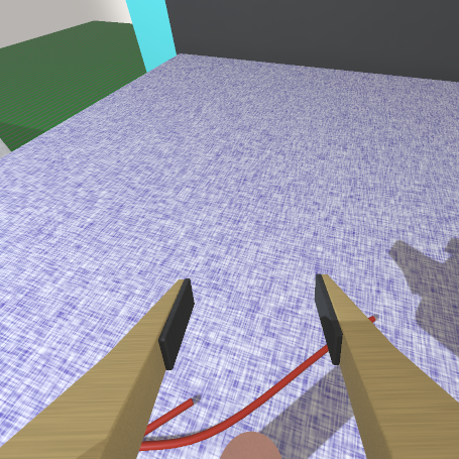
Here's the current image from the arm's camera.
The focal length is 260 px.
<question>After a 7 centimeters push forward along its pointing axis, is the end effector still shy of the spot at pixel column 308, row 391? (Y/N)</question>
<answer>N.</answer>
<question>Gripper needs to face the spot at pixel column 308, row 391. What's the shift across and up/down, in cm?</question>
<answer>3.7 to the right, 12.9 down</answer>
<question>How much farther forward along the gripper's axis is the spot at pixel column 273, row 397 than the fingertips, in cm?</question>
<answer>4.3</answer>
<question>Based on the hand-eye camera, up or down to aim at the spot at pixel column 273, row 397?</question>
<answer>down</answer>
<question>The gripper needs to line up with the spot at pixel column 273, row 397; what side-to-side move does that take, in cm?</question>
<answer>1.2 to the right</answer>
